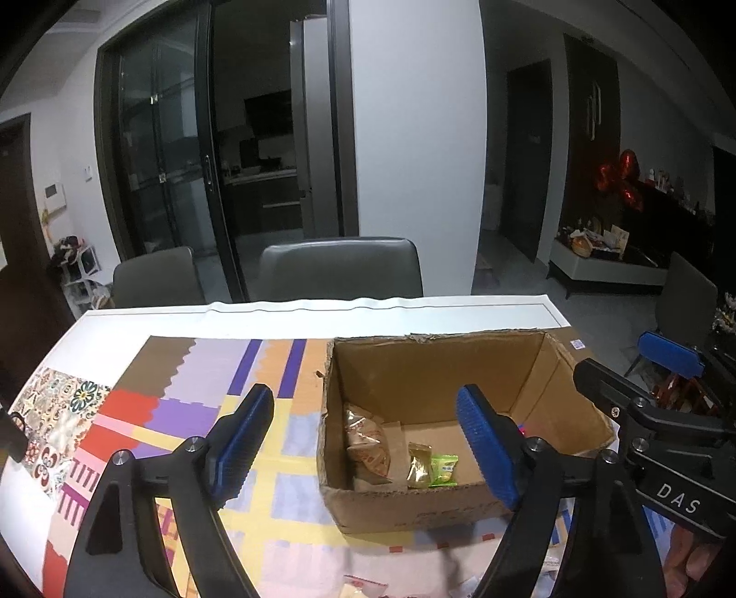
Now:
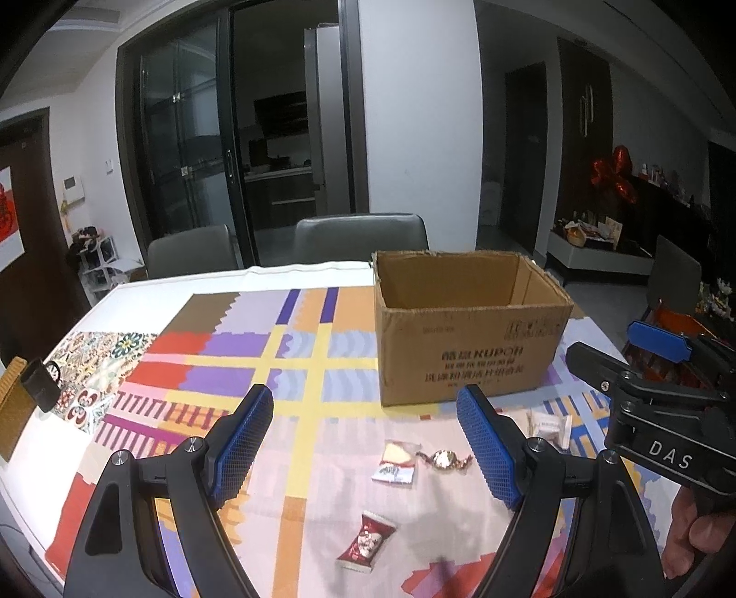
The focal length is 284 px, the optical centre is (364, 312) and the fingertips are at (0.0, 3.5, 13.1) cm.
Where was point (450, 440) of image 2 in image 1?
[424, 579]
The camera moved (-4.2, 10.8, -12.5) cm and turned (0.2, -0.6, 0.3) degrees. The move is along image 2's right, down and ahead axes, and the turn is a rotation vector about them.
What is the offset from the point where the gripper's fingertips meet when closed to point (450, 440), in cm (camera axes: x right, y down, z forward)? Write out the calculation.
Match in image 1: (424, 579)
Lens distortion: too large to triangulate
Depth ~ 30.4 cm
Right of the camera ~ 10.3 cm
Down from the camera ~ 15.3 cm
Offset = (right, down, depth) - fingertips = (10.3, 15.3, 30.4) - (0.0, 3.5, 13.1) = (10.3, 11.8, 17.3) cm
Between the fingers? no
